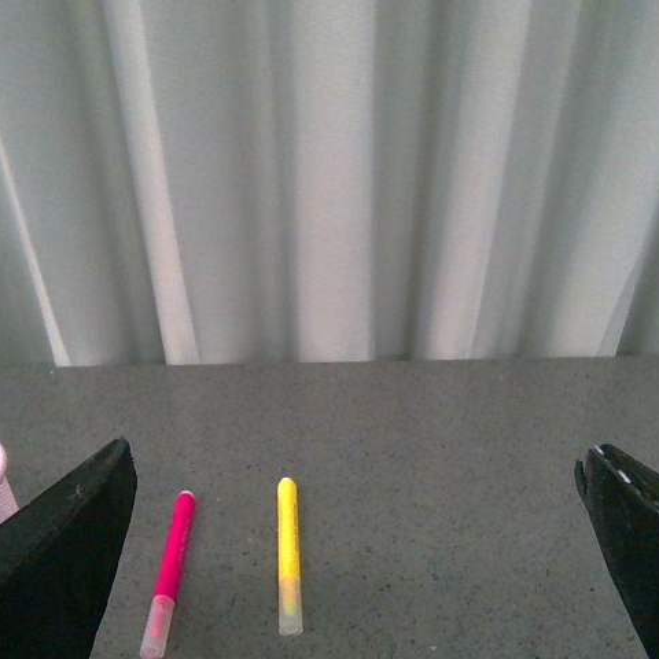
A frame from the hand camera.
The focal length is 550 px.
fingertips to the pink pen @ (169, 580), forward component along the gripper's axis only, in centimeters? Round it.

17 cm

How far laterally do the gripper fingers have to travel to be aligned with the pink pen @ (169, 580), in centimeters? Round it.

left 10 cm

